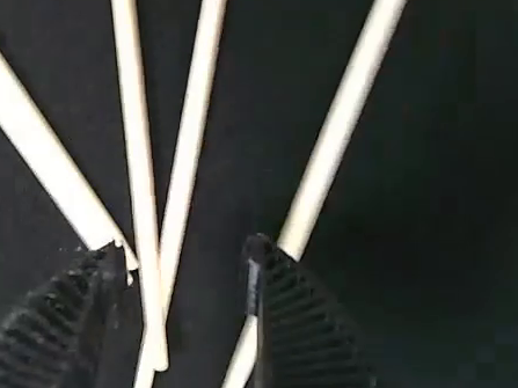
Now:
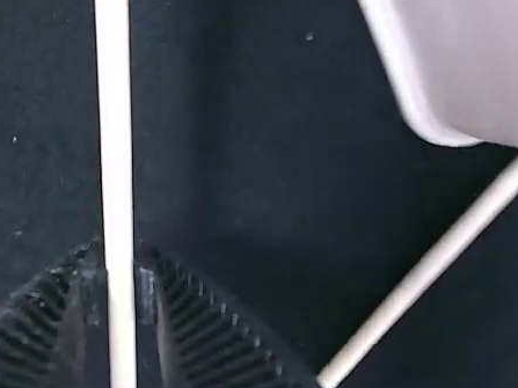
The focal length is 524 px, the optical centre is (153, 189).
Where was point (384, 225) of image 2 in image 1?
[294, 39]
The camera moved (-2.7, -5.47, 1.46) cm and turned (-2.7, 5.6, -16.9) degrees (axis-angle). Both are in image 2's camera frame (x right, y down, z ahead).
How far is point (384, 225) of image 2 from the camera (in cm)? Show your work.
Match in image 1: (294, 39)
Lens distortion: small
Corrected for the turn = (294, 39) rotated by (2.7, -5.6, 16.9) degrees = (283, 56)
Disparity in y = 56 - 225 = -169 px
Pixels from centre = 56 - 189 = -133 px
Depth = (focal length * move down - pixels from centre * move ahead) / disparity = (524 * (-5.47) - (-133) * 1.46) / (-169) = (-2866.28 - (-194.18)) / (-169) = -2672.1 / (-169) = 15.8 cm
